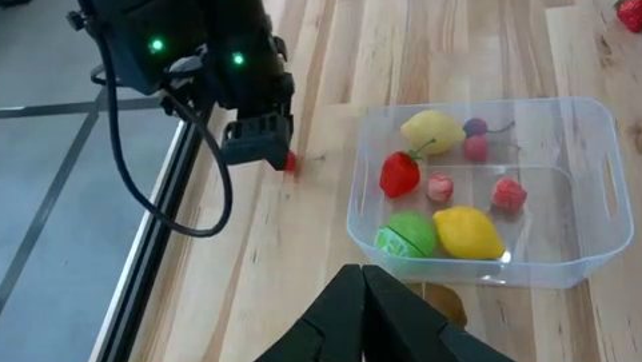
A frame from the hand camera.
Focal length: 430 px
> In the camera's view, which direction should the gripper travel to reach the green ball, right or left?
right
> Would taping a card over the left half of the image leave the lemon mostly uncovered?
yes
